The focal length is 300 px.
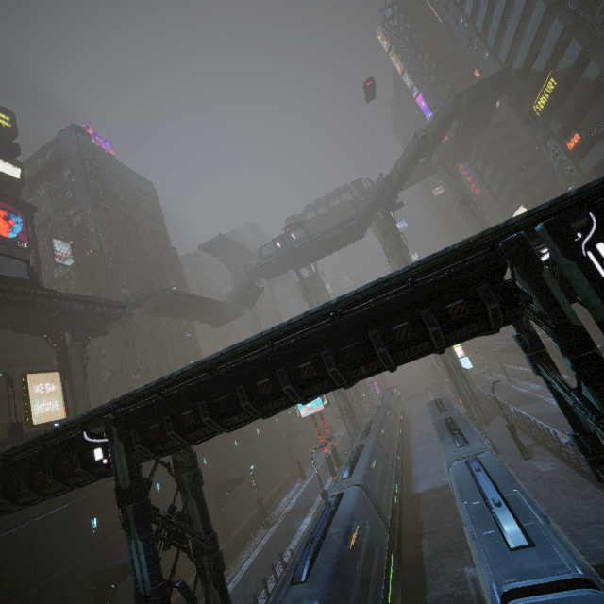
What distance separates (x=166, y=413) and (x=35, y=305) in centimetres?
2131

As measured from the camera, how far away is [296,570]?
1019 cm

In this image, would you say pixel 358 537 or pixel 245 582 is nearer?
pixel 358 537

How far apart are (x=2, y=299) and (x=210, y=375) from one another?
22.3 meters

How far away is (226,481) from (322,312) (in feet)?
93.1

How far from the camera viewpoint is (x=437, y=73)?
62312mm

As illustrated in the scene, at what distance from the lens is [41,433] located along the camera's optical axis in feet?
30.8

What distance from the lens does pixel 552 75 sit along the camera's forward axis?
107 feet

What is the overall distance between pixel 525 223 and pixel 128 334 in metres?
45.0

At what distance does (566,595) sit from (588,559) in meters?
10.1

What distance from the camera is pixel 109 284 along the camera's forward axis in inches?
1644

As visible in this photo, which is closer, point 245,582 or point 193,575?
point 245,582

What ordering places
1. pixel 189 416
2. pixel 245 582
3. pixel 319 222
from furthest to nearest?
pixel 319 222 → pixel 245 582 → pixel 189 416

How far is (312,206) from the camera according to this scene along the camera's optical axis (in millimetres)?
69438

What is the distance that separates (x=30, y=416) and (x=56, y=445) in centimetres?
1439

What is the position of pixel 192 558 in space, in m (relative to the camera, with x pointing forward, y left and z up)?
(11.32, 4.12, -9.60)

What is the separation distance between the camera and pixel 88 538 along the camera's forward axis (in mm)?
19219

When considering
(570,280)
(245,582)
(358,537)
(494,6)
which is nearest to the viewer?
(570,280)

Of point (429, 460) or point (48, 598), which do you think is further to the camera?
point (429, 460)

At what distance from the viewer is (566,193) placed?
5.78 meters

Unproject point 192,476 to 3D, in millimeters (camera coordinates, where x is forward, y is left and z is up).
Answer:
(11844, 4312, -6829)

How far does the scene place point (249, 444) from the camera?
127 ft

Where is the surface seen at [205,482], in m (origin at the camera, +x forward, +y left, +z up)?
(29.36, 9.40, -17.57)
